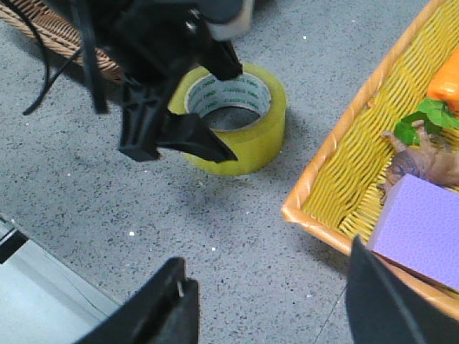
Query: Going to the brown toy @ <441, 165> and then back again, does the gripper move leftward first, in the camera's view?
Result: no
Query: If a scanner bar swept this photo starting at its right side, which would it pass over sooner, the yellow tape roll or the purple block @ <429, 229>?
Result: the purple block
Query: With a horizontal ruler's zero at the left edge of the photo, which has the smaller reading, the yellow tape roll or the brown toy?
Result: the yellow tape roll
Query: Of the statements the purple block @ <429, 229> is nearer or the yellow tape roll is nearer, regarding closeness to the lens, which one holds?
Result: the purple block is nearer
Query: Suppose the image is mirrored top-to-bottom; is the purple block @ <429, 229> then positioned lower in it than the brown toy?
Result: no
